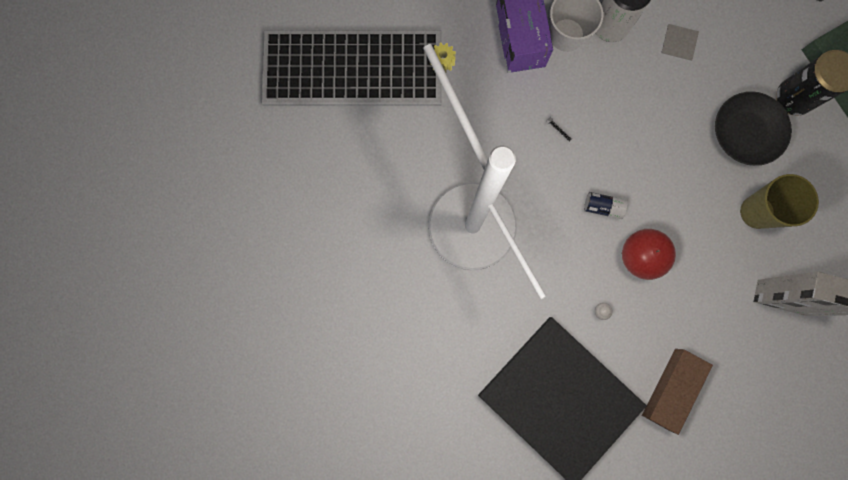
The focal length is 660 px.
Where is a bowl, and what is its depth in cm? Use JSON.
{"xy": [753, 128], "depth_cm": 110.6}
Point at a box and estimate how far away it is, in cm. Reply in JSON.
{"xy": [677, 390], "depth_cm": 101.6}
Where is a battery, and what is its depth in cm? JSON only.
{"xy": [605, 205], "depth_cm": 106.2}
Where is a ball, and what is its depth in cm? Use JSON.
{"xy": [603, 311], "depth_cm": 104.6}
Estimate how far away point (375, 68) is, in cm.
111.0
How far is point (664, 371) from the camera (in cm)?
105.6
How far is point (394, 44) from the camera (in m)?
1.12
